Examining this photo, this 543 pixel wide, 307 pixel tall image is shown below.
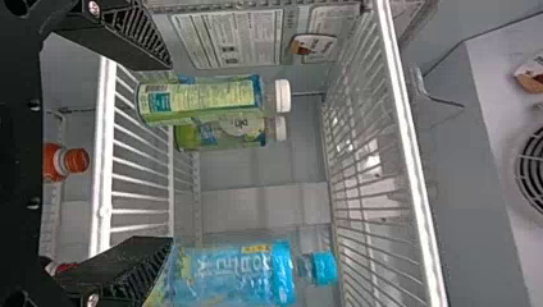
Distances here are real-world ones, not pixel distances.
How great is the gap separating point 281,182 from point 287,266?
1.120ft

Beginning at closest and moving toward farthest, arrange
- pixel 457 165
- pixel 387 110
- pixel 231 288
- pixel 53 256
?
pixel 231 288 → pixel 387 110 → pixel 457 165 → pixel 53 256

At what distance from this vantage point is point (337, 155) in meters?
0.520

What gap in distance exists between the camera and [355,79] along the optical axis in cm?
39.6

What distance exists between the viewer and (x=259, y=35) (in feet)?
1.288

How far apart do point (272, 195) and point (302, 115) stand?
7.44 inches

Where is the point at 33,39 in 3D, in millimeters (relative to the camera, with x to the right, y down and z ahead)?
(-65, -31, 75)

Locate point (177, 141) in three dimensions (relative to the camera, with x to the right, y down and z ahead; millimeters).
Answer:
(-156, -17, 440)

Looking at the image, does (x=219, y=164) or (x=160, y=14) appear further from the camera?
(x=219, y=164)

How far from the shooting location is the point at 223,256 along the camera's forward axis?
270mm

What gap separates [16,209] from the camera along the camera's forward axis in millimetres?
71

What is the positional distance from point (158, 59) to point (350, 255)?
45.9cm

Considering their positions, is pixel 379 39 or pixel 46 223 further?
pixel 46 223

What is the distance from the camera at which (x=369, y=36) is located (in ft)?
1.085

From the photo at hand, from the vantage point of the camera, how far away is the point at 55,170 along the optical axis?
0.427 meters

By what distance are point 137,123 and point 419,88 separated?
0.315 metres

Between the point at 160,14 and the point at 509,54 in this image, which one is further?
the point at 509,54

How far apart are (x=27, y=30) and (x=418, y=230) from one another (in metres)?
0.272

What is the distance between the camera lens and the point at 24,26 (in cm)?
7.1

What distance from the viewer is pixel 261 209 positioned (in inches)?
22.58

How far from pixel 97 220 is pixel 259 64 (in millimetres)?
336

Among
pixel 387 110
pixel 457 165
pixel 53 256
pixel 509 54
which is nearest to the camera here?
pixel 387 110

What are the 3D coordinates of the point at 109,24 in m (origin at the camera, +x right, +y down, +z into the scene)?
(-0.074, -0.057, 0.122)
